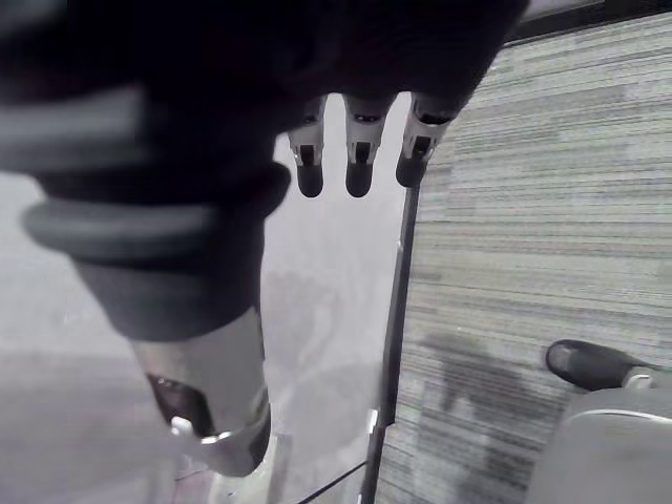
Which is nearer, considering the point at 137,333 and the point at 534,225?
the point at 137,333

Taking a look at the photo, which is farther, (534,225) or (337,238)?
(534,225)

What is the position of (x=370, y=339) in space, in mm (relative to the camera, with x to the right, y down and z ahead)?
(77, 137, 564)

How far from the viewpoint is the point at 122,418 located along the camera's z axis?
24.1 centimetres

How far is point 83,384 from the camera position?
219 mm

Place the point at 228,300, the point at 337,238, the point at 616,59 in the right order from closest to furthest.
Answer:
the point at 228,300
the point at 337,238
the point at 616,59

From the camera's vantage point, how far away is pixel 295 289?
1.295ft

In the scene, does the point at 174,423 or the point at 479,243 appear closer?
the point at 174,423

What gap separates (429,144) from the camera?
0.137 metres

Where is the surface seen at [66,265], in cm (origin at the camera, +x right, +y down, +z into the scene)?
(-17.2, 0.1, 20.8)

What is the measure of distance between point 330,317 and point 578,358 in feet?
1.321

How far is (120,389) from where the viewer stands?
239 millimetres

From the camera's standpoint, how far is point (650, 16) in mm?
540

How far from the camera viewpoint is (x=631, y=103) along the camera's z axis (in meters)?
0.542

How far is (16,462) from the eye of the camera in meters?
0.189

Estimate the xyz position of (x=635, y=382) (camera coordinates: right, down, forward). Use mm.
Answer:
(427, 166, 427)

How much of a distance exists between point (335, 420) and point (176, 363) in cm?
47.3

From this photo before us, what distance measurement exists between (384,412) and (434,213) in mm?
438

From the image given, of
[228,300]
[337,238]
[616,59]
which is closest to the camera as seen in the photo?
[228,300]

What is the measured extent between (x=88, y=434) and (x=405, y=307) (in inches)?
23.32

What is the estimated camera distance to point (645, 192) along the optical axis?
1.675ft

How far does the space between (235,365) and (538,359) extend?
0.628 metres

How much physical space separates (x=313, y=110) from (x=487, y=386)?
2.080 feet
